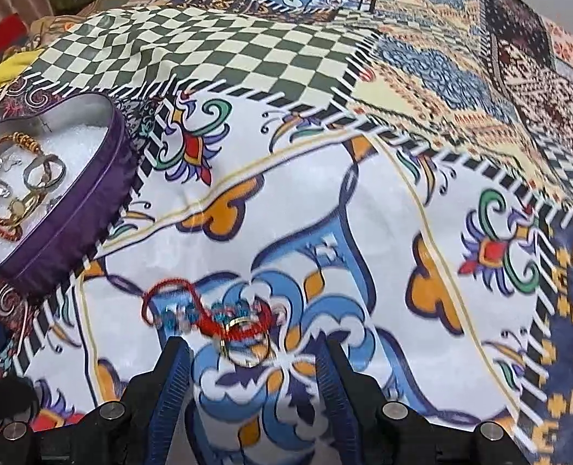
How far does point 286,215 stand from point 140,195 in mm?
74

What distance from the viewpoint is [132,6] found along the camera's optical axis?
0.711 metres

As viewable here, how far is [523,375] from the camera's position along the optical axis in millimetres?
100

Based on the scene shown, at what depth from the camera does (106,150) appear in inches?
4.99

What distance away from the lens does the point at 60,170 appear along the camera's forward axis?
0.128 m

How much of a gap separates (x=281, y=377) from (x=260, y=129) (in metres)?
0.100

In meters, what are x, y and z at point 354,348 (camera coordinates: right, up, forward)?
(0.026, -0.042, 0.116)

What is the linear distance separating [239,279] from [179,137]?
76mm

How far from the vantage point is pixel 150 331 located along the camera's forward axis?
0.119 m

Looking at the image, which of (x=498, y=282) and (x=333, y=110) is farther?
(x=333, y=110)

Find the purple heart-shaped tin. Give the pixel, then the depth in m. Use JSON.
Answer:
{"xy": [79, 209], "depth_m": 0.120}

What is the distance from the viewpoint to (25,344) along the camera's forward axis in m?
0.109

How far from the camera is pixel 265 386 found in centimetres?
11.3

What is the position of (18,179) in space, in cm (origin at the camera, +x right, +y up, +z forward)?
(-12.8, 3.0, 12.5)

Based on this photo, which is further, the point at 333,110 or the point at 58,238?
the point at 333,110

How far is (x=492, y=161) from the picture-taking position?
5.31 inches

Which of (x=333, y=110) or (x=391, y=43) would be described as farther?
(x=391, y=43)

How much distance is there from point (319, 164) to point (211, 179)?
46 mm
